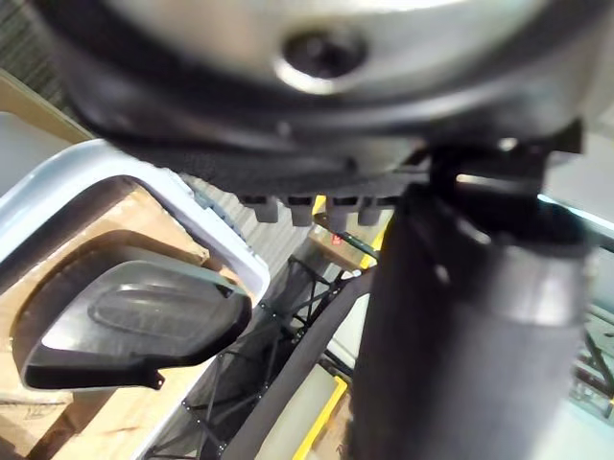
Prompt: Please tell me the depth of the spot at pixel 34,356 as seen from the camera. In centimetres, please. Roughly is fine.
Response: 24 centimetres

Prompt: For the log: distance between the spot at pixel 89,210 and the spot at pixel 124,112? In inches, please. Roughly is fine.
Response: 11 inches

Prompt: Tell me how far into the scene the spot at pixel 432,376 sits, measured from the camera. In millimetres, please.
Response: 47 millimetres

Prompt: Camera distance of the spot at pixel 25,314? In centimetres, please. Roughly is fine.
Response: 23 centimetres

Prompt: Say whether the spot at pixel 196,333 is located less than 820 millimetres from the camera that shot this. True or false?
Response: true

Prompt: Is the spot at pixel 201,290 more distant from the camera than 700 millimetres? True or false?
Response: false

